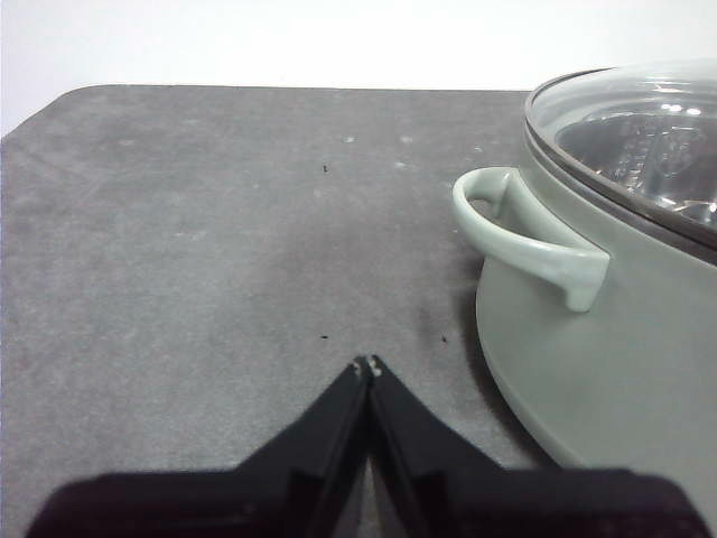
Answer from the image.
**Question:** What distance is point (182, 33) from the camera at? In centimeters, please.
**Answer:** Point (182, 33) sits about 69.4 cm away.

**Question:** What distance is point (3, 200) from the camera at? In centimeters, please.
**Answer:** The depth is 43.4 cm.

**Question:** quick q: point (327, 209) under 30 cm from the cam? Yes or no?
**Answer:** no

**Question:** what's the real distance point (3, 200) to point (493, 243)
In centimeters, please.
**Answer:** It's about 44.0 cm.

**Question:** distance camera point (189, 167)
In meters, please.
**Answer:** That's 0.501 m.

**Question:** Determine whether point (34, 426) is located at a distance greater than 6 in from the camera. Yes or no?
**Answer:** yes

